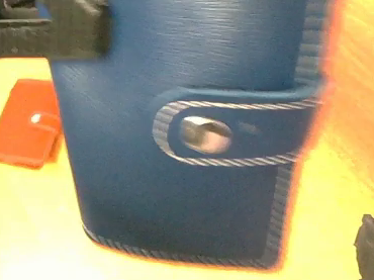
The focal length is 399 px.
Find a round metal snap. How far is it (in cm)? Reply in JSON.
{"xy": [203, 134], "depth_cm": 9.1}
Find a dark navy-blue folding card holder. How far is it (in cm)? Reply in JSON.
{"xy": [183, 40], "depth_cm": 8.7}
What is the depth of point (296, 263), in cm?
38.4
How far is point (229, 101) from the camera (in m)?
0.09
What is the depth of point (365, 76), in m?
0.47
